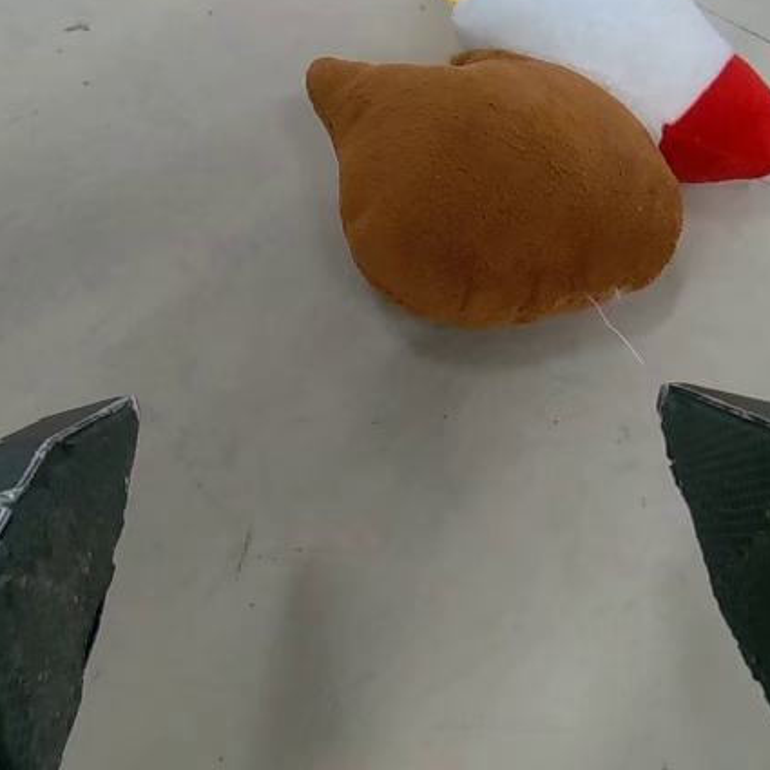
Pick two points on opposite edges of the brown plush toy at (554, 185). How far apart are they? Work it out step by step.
True size: about 8.3 cm
Edges: (341, 195), (676, 180)
Apparent size = sqrt((676 - 341)^2 + (195 - 180)^2) = 335 px
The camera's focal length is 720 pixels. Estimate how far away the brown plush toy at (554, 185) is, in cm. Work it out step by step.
Depth = focal length * true size / apparent size = 720 * 8.3 / 335 = 17.8 cm
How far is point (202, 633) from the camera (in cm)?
14.3
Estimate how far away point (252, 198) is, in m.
0.209
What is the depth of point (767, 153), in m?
0.208
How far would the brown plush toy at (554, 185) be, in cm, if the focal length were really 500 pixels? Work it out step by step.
Depth = focal length * true size / apparent size = 500 * 8.3 / 335 = 12.4 cm
